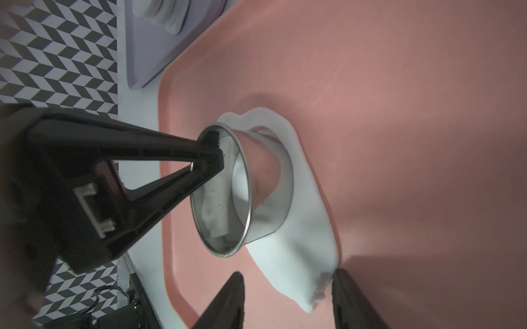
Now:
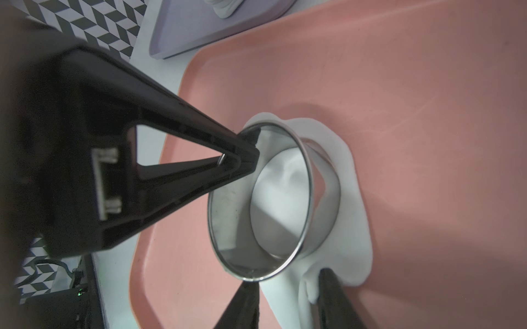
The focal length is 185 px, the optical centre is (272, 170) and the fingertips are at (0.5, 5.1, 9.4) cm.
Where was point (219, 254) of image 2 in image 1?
[206, 242]
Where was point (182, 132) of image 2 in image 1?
[143, 156]
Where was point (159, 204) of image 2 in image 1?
[146, 216]
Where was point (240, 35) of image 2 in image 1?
[191, 47]
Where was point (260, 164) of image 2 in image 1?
[230, 160]
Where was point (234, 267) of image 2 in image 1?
[220, 249]
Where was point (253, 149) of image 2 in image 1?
[215, 150]
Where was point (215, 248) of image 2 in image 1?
[203, 239]
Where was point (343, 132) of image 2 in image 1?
[285, 111]
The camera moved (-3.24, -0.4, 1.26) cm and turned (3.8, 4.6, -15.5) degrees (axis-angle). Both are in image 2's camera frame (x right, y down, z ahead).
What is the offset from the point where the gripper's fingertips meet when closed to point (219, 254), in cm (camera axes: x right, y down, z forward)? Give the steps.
In image 1: (206, 242)
Lens distortion: small
With the camera's turn undone = (206, 242) rotated by (-3.8, -4.6, 15.5) degrees = (167, 235)
Shift in x = 167 - 219 = -52 px
Pixels from centre = 167 - 272 = -105 px
Depth = (focal length · move right - pixels from centre · move ahead) / shift = (185 · (-3.24) - (-105) · 1.26) / (-52) = (-599.4 - (-132.3)) / (-52) = -467.1 / (-52) = 9.0 cm
Right of the camera ≈ -2.6 cm
Down from the camera ≈ 3.8 cm
Offset = (right, down, depth) - fingertips = (-2.6, 3.8, 9.0) - (0.5, 5.1, 9.4) = (-3.1, -1.3, -0.4) cm
Between the fingers? maybe
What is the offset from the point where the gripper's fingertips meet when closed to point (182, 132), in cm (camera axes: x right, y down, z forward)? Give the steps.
In image 1: (143, 156)
Lens distortion: small
With the camera's turn undone = (143, 156) rotated by (-3.8, -4.6, 15.5) degrees = (129, 130)
Shift in x = 129 - 182 = -53 px
Pixels from centre = 129 - 272 = -143 px
Depth = (focal length · move right - pixels from centre · move ahead) / shift = (185 · (-3.24) - (-143) · 1.26) / (-53) = (-599.4 - (-180.18)) / (-53) = -419.22 / (-53) = 7.9 cm
Right of the camera = (x - centre x) · depth / focal length = (182 - 272) · 7.9 / 185 = -3.8 cm
Down from the camera = (y - centre y) · depth / focal length = (132 - 170) · 7.9 / 185 = -1.6 cm
Offset = (right, down, depth) - fingertips = (-3.8, -1.6, 7.9) - (0.5, 5.1, 9.4) = (-4.3, -6.7, -1.5) cm
Between the fingers? no
